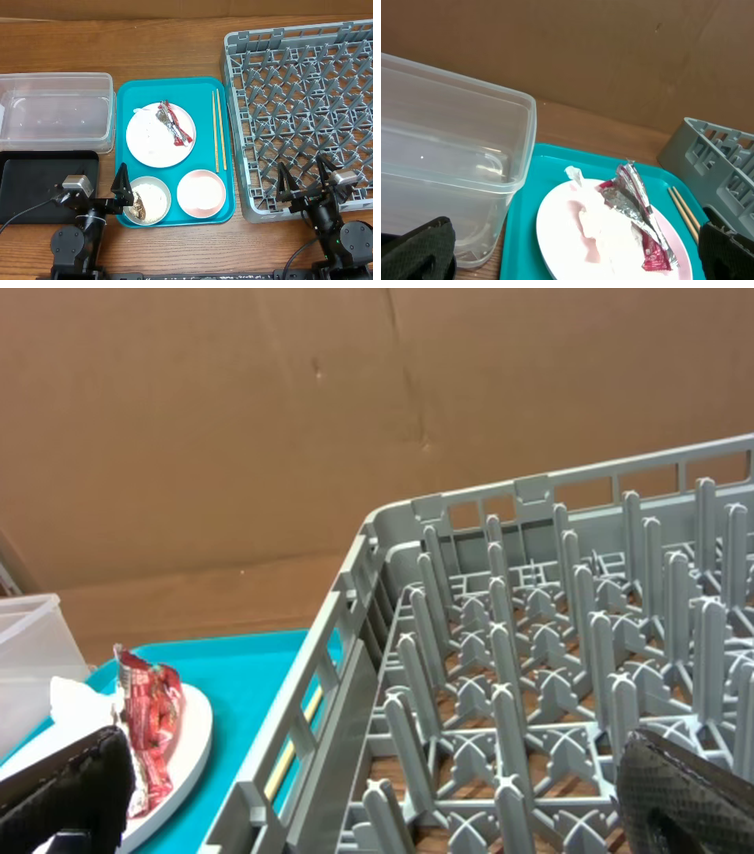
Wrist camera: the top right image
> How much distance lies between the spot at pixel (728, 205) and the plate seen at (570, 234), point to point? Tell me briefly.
~9.7 inches
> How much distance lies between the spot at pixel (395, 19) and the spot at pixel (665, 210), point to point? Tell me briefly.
~24.3 inches
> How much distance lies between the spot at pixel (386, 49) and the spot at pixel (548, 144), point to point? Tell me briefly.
~16.7 inches
